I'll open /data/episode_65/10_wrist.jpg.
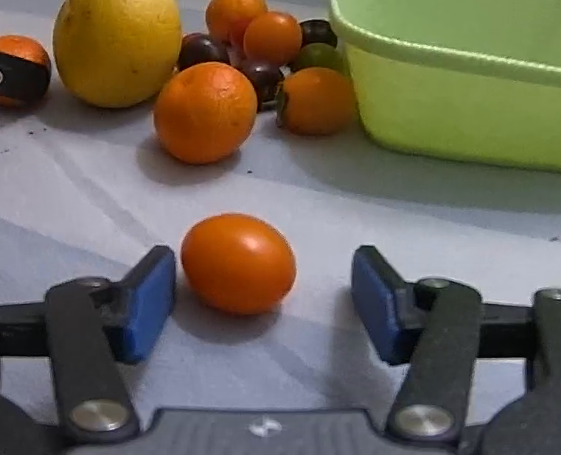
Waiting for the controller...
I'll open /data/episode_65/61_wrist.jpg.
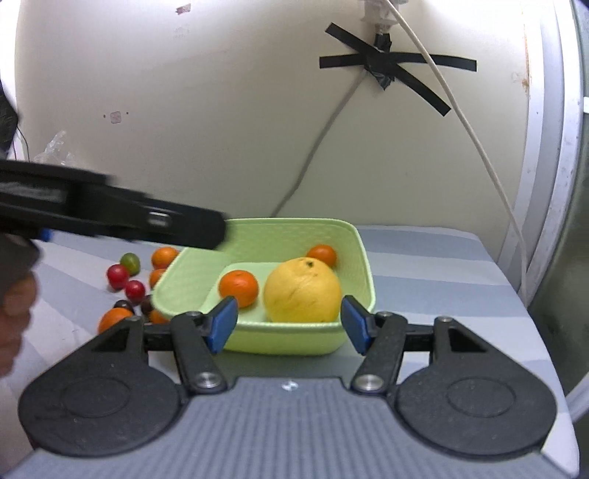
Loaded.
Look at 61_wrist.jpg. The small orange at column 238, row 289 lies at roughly 242 mm from the camera.
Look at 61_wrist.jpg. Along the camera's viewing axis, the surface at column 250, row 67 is 383 mm out.
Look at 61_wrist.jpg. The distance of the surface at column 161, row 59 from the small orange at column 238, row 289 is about 460 mm.
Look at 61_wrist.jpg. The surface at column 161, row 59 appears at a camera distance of 398 mm.
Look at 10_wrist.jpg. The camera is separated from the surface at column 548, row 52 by 340 mm.
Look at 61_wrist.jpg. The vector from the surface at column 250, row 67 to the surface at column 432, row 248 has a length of 400 mm.
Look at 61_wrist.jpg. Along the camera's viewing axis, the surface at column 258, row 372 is 188 mm out.
